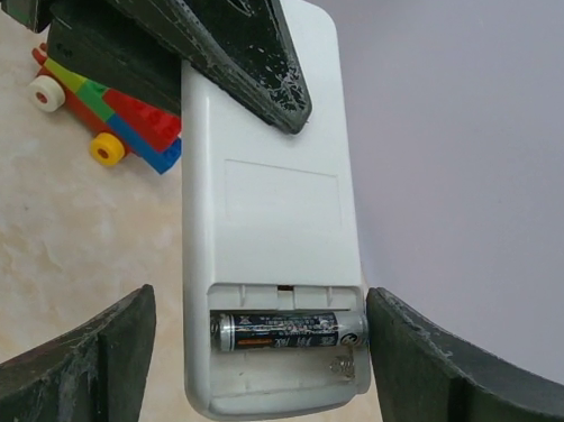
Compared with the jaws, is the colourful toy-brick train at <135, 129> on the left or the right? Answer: Left.
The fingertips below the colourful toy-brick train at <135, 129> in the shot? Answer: Yes.
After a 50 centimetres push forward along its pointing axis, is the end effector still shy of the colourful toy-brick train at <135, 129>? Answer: No.
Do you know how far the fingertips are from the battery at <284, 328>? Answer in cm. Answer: About 2.2 centimetres.
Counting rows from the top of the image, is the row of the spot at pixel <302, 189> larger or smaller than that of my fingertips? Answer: Smaller.
